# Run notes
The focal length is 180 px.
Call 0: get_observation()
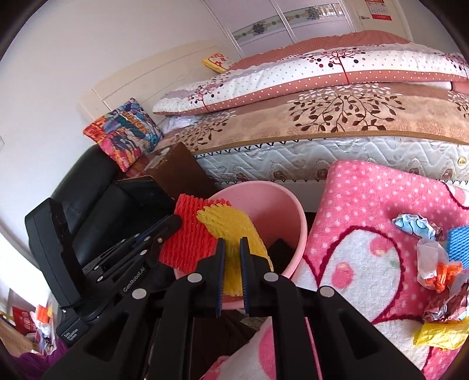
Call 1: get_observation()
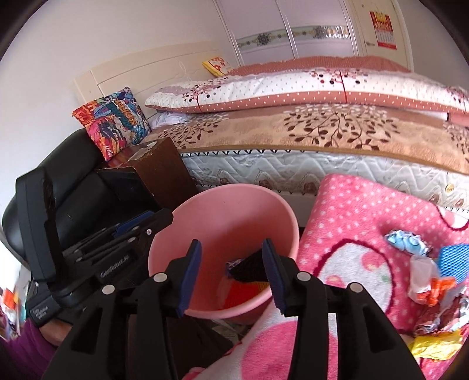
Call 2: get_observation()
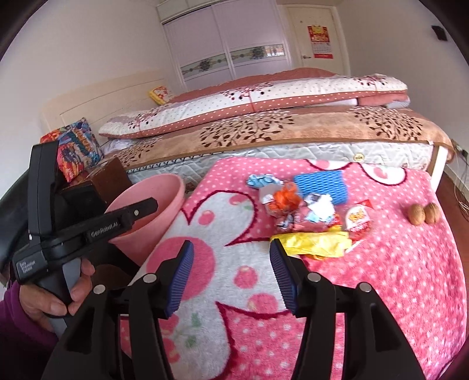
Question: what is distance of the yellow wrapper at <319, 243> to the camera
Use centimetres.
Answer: 18.1 cm

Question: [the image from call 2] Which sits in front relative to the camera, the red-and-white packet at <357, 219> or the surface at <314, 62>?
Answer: the red-and-white packet at <357, 219>

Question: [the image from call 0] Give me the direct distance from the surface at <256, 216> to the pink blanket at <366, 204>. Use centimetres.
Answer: 22.4 cm

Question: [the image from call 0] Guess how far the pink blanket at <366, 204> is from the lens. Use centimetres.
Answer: 21.1 cm

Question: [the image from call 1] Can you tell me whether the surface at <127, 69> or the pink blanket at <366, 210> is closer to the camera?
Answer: the pink blanket at <366, 210>

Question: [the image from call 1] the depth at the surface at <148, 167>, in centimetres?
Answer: 52.5 cm

